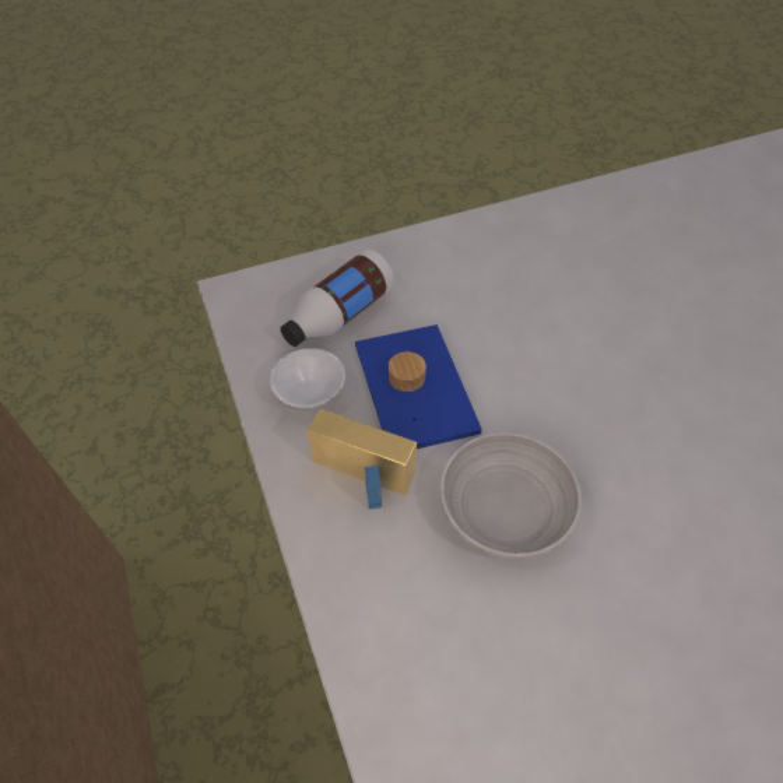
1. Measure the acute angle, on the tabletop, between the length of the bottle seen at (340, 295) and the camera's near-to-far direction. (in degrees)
43 degrees
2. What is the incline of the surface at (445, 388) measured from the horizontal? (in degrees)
0 degrees
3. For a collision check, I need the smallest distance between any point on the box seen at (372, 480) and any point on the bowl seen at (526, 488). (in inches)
2.3 inches
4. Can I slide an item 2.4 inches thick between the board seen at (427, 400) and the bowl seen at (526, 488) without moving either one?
no
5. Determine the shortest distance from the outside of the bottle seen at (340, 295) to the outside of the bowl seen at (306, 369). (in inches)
0.5 inches
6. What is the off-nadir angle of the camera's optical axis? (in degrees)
38 degrees
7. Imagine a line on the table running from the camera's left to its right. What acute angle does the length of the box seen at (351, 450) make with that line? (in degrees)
23 degrees
